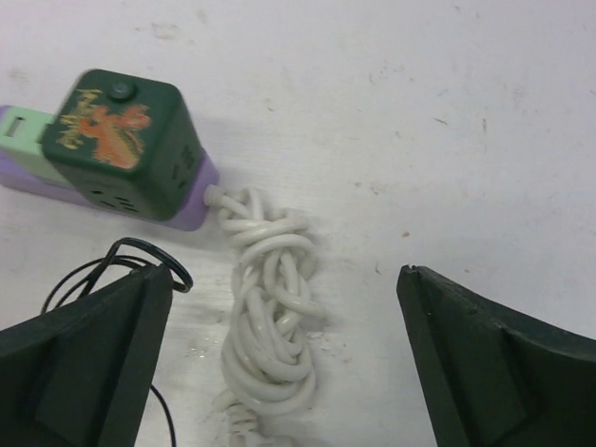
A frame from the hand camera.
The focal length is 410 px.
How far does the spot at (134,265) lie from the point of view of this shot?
approximately 26.5 centimetres
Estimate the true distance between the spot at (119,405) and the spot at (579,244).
approximately 27.2 centimetres
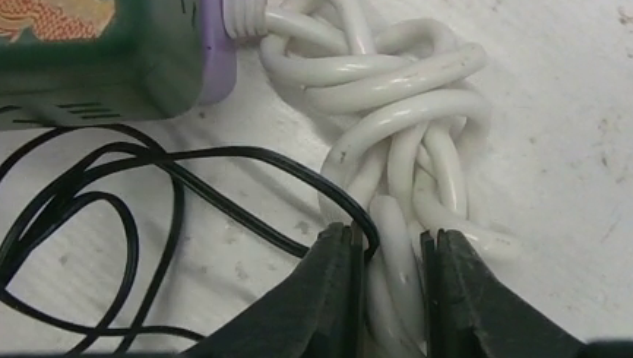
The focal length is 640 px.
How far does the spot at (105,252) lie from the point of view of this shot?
approximately 19.7 centimetres
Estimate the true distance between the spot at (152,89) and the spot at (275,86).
approximately 7.6 centimetres
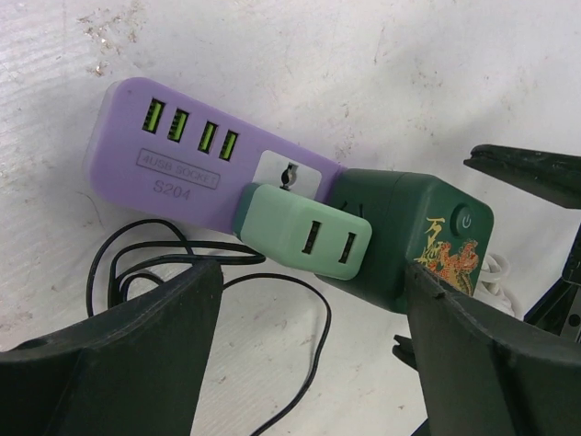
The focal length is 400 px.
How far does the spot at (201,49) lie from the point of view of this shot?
approximately 18.6 centimetres
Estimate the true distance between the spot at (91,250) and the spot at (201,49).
approximately 10.3 centimetres
